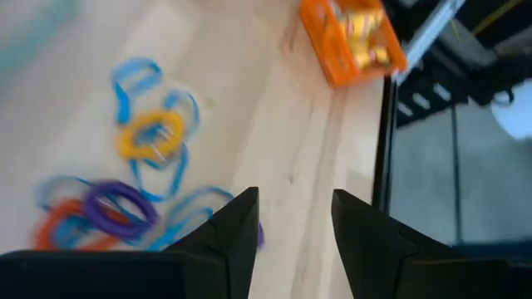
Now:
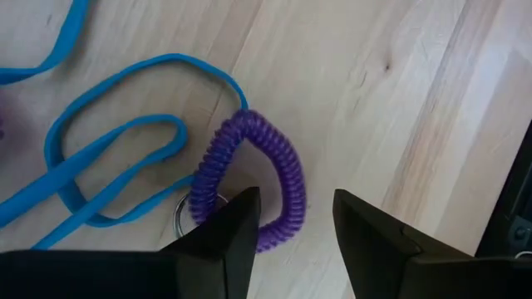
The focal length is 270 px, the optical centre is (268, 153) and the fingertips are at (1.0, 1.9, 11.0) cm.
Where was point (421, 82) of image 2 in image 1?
[308, 187]
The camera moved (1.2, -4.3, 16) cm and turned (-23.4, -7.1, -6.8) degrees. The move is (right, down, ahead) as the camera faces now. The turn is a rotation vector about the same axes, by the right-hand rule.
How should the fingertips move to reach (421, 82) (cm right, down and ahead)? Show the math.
Match in image 1: (308, 187)
Lens distortion: small
Without the rotation = (308, 187) rotated by (23.4, 7.1, 6.8) degrees = (347, 81)
Disparity in x = 347 − 421 = -74 px
Pixels from centre = 347 − 268 = 79 px
Depth = (focal length × move right − pixels from centre × move ahead) / disparity = (270 × 1.2 − 79 × 16) / (-74) = (324 − 1264) / (-74) = -940 / (-74) = 12.7 cm
Right of the camera ≈ 7.4 cm
Down from the camera ≈ -3.3 cm
Offset = (right, down, depth) − fingertips = (7.4, -3.3, 12.7) − (1.0, 1.9, 11.0) = (6.4, -5.2, 1.7) cm
Would closing now pinch that exact spot? no
